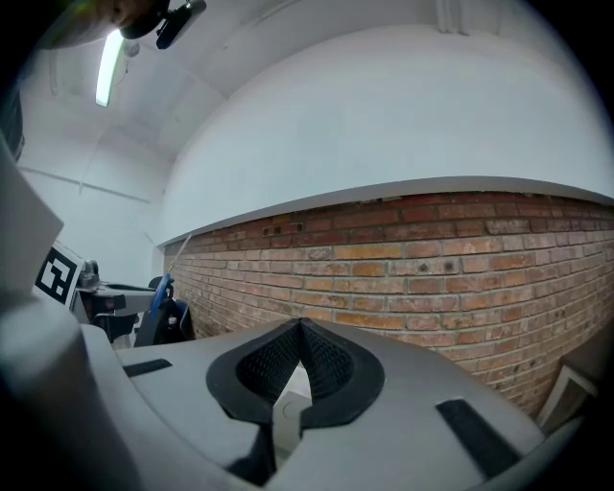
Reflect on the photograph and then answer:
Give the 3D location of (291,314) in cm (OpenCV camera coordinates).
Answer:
(-6.2, 29.3, 58.3)

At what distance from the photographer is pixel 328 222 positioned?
0.557m

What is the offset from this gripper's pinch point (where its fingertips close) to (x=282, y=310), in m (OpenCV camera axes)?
(-0.095, 0.235, 0.501)

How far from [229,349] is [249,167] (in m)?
0.745

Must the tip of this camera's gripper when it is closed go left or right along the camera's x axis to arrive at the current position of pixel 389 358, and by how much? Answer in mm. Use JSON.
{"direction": "right", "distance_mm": 46}

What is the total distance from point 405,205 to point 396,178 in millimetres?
146

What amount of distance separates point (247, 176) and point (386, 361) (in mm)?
746

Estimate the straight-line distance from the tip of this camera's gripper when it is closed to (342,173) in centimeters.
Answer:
41.6

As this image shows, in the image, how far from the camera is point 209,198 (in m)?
0.802

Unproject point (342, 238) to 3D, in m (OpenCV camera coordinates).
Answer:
(0.137, -0.026, 0.522)

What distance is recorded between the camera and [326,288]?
1.726ft

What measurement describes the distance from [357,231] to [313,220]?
0.187 metres

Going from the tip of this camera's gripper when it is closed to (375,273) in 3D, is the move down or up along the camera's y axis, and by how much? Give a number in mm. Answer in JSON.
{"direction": "down", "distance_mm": 42}

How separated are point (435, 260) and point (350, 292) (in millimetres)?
300

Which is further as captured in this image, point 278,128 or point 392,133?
point 278,128

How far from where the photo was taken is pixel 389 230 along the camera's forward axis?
44.5 cm

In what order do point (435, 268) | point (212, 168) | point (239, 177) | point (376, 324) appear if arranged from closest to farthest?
1. point (435, 268)
2. point (376, 324)
3. point (239, 177)
4. point (212, 168)

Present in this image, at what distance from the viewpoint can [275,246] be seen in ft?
2.193

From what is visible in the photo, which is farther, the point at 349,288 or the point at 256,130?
the point at 256,130

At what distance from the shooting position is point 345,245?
51.3cm

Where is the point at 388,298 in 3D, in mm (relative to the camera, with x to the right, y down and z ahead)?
(268, 174, 420)

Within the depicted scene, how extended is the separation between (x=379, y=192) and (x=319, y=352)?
1.448ft

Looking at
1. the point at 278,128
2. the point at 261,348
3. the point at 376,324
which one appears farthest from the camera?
the point at 278,128

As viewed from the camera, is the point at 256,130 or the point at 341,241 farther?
the point at 256,130

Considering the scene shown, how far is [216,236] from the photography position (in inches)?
37.83

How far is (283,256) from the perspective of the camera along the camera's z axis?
641 mm

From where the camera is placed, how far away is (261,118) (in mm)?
670
